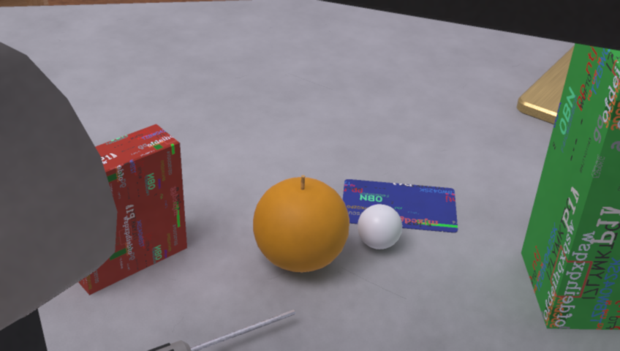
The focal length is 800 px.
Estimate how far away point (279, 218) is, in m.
0.505
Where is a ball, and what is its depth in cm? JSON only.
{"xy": [379, 227], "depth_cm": 54.1}
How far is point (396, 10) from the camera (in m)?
0.205
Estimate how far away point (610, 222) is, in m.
0.453
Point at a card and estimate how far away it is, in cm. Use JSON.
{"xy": [406, 202], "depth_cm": 60.5}
